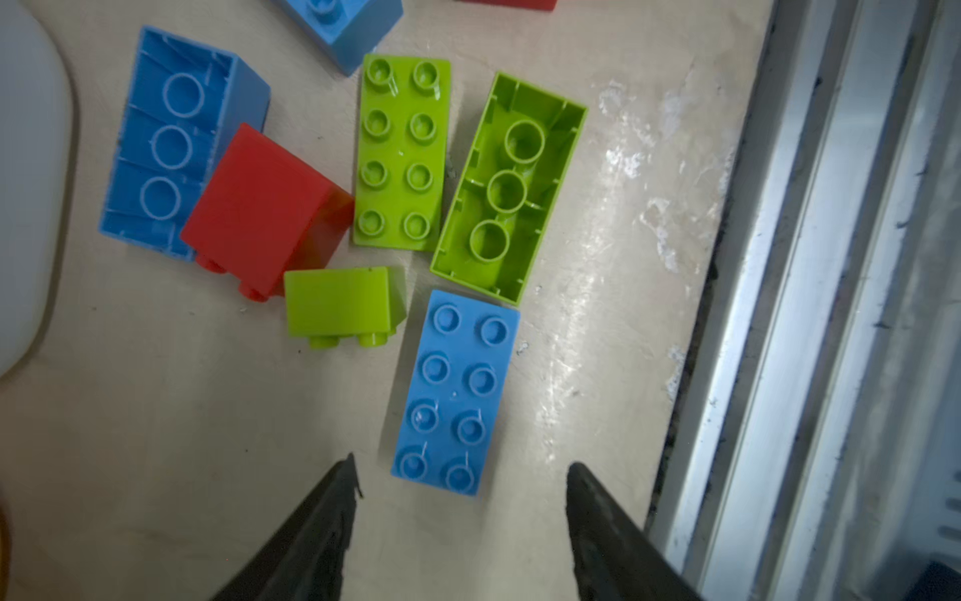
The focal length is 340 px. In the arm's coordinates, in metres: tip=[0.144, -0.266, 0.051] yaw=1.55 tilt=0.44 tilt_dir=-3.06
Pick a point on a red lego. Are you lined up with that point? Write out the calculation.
Red lego: pixel (272, 218)
Spot straight below the gripper: (461, 444)
Gap right in the picture ≈ -0.055 m
Gap up in the picture ≈ 0.071 m
Picture right, in the arm's axes = (cos(yaw), sin(yaw)) = (cos(1.55), sin(1.55)) = (0.021, 1.000)
Picture up, in the arm's axes = (-sin(yaw), cos(yaw)) = (-1.000, 0.021)
Move = gap right · picture right + gap up · picture up = -0.055 · (0.021, 1.000) + 0.071 · (-1.000, 0.021) = (-0.072, -0.054) m
Target = tip + move = (0.144, -0.266) + (-0.072, -0.054) = (0.072, -0.320) m
Distance to move = √((-0.072)² + (-0.054)²) = 0.090 m
Lined up (within 0.02 m)? 0.090 ≥ 0.02, so no
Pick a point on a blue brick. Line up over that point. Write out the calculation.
Blue brick: pixel (198, 92)
Spot straight below the gripper: (461, 444)
Gap right in the picture ≈ -0.087 m
Gap up in the picture ≈ 0.112 m
Picture right, in the arm's axes = (cos(yaw), sin(yaw)) = (cos(1.55), sin(1.55)) = (0.021, 1.000)
Picture up, in the arm's axes = (-sin(yaw), cos(yaw)) = (-1.000, 0.021)
Move = gap right · picture right + gap up · picture up = -0.087 · (0.021, 1.000) + 0.112 · (-1.000, 0.021) = (-0.114, -0.085) m
Target = tip + move = (0.144, -0.266) + (-0.114, -0.085) = (0.030, -0.351) m
Distance to move = √((-0.114)² + (-0.085)²) = 0.142 m
Lined up already (within 0.02 m)? 0.142 ≥ 0.02, so no
